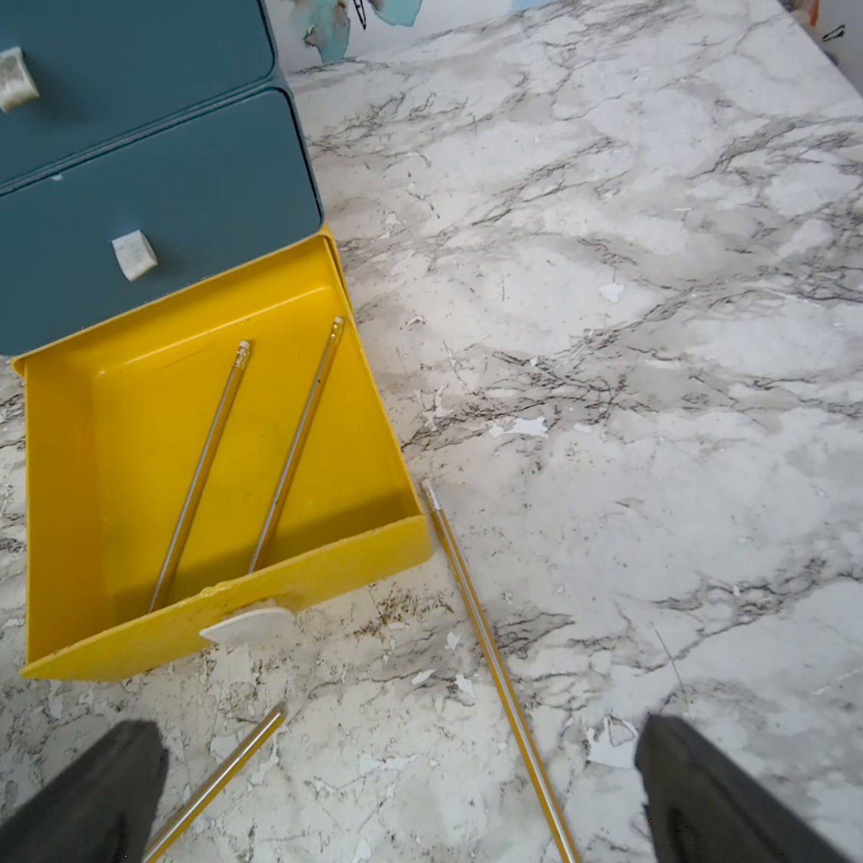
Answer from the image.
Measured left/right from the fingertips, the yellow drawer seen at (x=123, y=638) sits 0.114 m left.
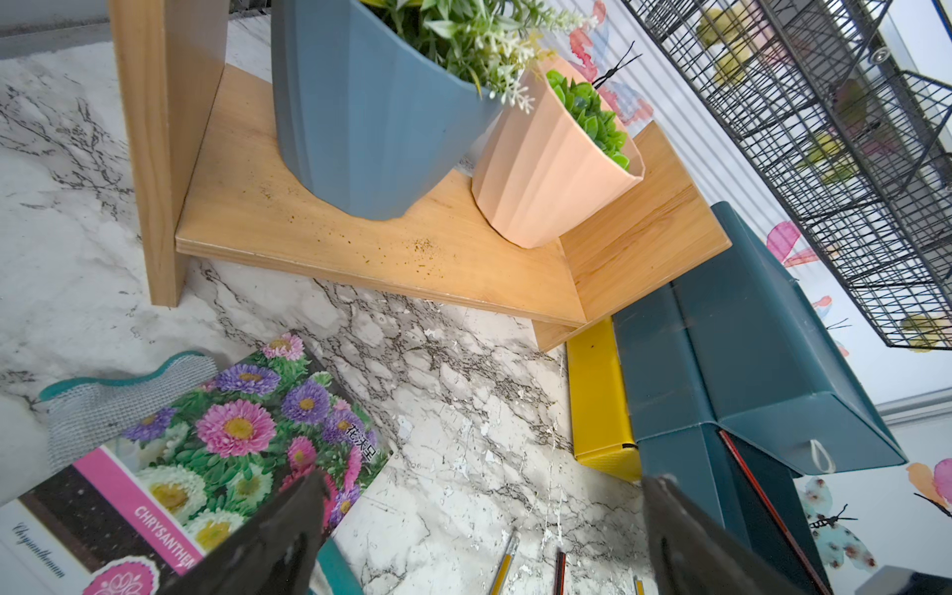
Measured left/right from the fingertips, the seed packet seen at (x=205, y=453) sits 0.146 m left.
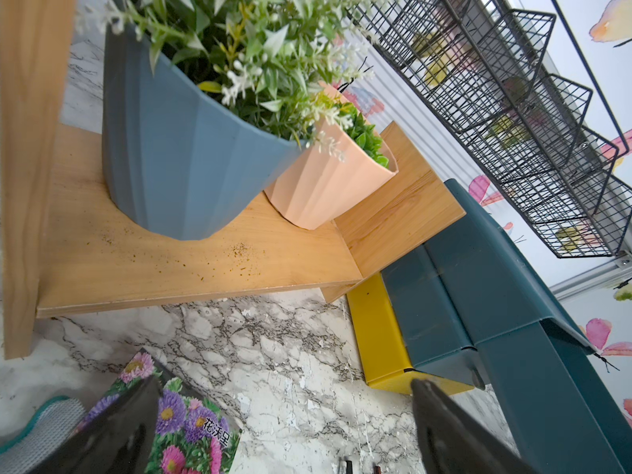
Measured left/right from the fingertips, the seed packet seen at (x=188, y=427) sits 0.073 m left.
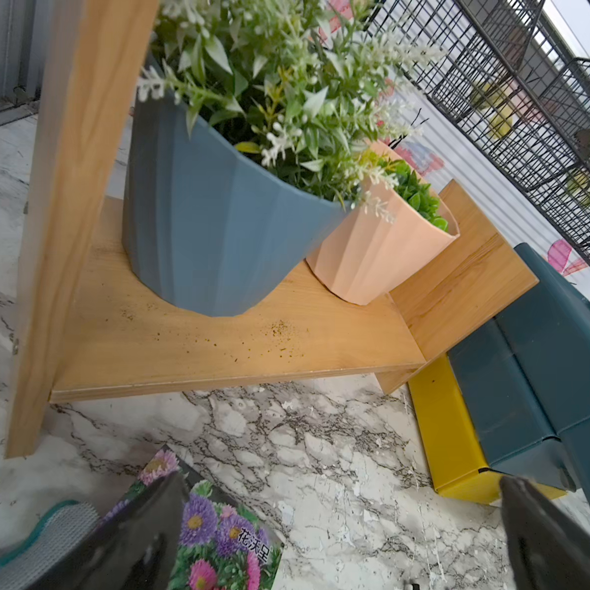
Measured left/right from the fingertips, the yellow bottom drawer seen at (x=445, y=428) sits 0.125 m right.
